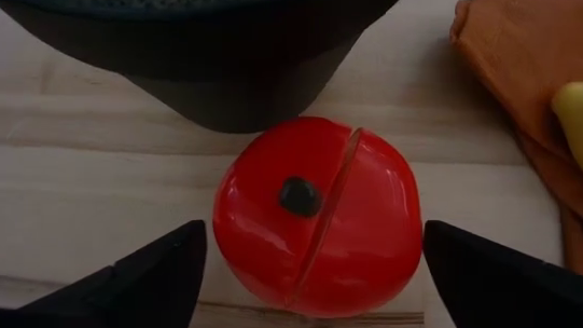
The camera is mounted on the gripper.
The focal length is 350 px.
The distance between the camera and the red toy tomato at column 314, row 230 comes out to 0.09 m.
Between point column 351, row 240 and point column 372, row 56, the one more in the foreground is point column 351, row 240.
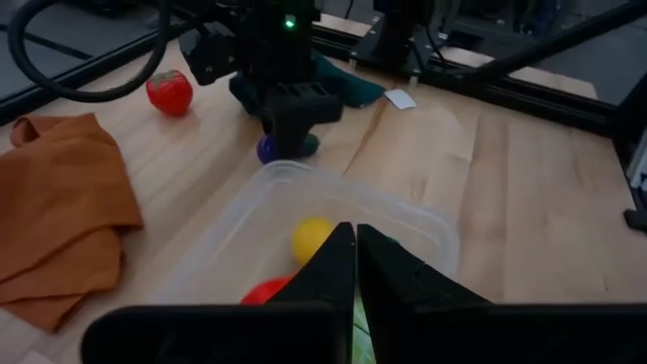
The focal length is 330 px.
The distance between the camera and the purple eggplant at column 267, row 150 comes out to 0.36 m.
Between the red strawberry at column 170, row 91 and point column 492, row 263, the one more in the foreground is point column 492, row 263.
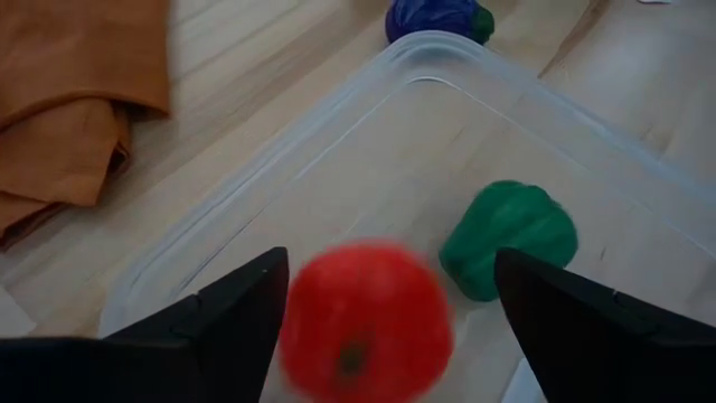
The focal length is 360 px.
The distance between the camera and the blurred tomato at column 364, row 319 comes out to 0.11 m.
Between point column 159, row 39 and point column 629, row 329, the one more in the foreground is point column 629, row 329.
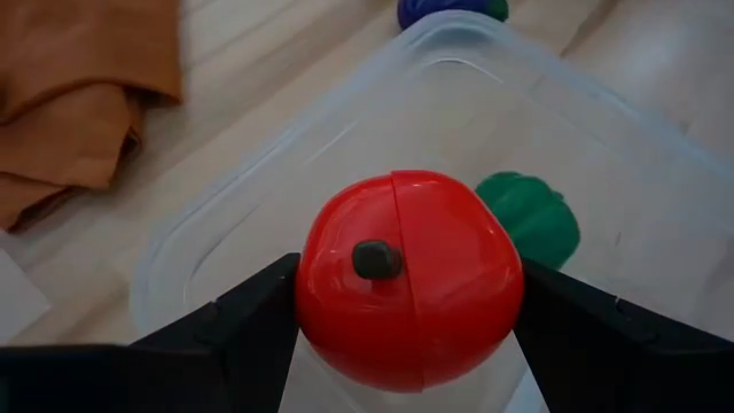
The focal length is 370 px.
The distance between the camera and the red toy fruit at column 408, row 279 comes out to 0.08 m.
Between point column 174, row 113 and point column 173, row 303, the one more in the foreground is point column 173, row 303.
